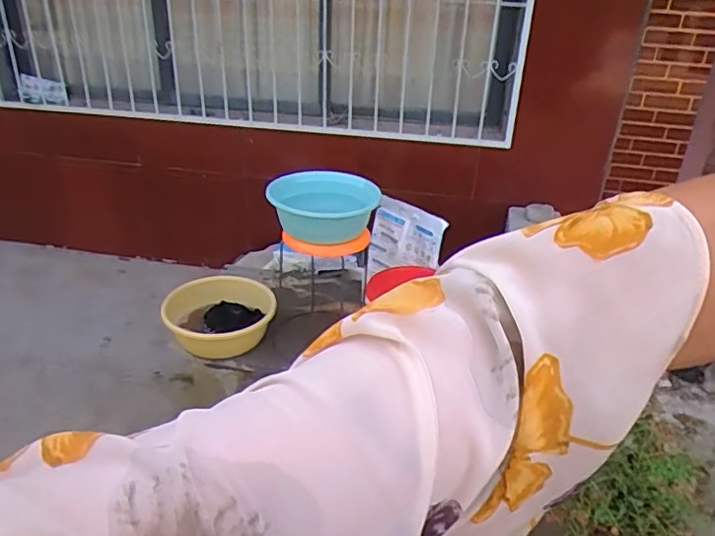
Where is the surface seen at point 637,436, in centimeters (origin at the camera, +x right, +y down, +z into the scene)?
(108.3, 65.4, 218.8)

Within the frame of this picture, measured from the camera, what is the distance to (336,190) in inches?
72.31

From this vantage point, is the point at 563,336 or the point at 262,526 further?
the point at 563,336

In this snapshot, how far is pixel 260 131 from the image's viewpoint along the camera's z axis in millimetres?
2548

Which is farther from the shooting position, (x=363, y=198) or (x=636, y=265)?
(x=363, y=198)

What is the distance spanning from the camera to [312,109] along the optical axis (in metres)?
2.555

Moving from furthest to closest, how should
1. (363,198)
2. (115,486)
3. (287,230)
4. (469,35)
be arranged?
(469,35)
(363,198)
(287,230)
(115,486)

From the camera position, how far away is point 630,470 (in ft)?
6.705

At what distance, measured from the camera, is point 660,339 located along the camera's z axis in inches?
8.94

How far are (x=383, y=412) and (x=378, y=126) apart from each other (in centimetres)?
256.1

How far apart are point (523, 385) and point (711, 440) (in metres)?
2.496

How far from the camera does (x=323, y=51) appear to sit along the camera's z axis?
7.921 feet

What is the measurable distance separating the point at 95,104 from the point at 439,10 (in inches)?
60.39

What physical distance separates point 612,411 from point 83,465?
209 millimetres

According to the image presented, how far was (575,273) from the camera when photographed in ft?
0.788

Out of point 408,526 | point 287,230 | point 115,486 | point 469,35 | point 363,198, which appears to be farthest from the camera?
point 469,35

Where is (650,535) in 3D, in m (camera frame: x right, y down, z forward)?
(0.958, 0.876, 1.852)

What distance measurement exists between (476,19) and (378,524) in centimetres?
258.7

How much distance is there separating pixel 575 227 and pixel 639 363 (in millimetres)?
62

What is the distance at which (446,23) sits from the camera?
8.266 feet

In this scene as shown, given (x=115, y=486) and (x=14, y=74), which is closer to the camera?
(x=115, y=486)

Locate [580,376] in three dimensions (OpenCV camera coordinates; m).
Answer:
(0.094, 0.046, 0.239)

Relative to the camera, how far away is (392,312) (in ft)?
0.810
